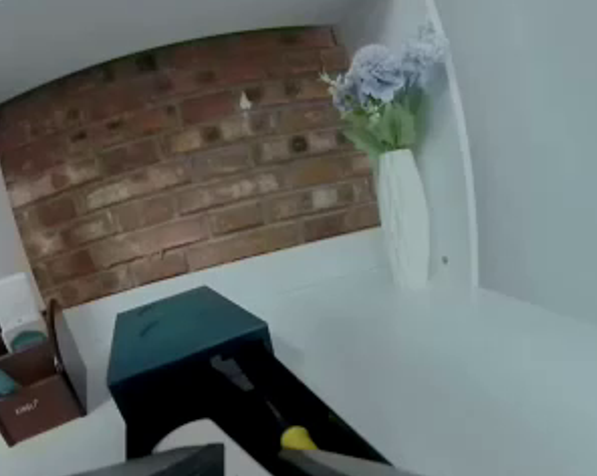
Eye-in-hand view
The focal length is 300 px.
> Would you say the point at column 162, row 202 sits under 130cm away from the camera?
Yep.
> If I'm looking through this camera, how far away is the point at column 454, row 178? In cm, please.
Somewhere near 43.0cm.
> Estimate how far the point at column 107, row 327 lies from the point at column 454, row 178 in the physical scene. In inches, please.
Somewhere around 24.6in.
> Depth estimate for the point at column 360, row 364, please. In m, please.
About 0.304m from the camera.
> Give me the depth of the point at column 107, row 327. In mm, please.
474mm from the camera.
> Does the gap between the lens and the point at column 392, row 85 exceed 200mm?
Yep.
